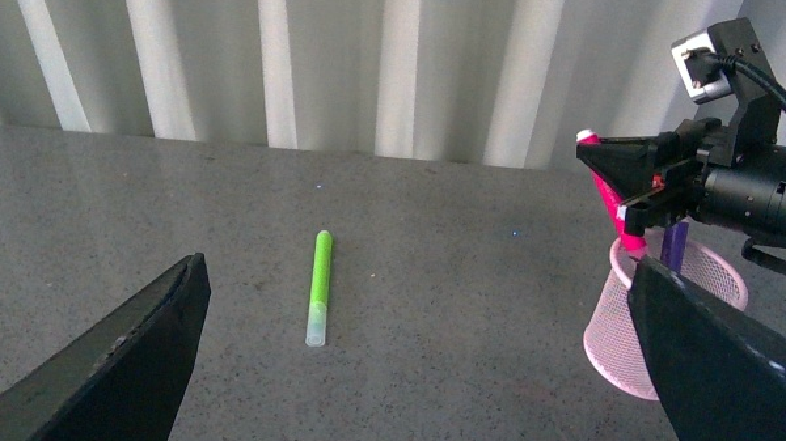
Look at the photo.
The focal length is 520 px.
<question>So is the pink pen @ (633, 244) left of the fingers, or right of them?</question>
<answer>Right for the pink pen @ (633, 244).</answer>
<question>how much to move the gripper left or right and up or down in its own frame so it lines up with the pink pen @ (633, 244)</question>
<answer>The gripper should go 16.8 centimetres right and 14.7 centimetres down.</answer>
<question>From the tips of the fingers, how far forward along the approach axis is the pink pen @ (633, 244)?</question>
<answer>Close to 19.5 centimetres.</answer>
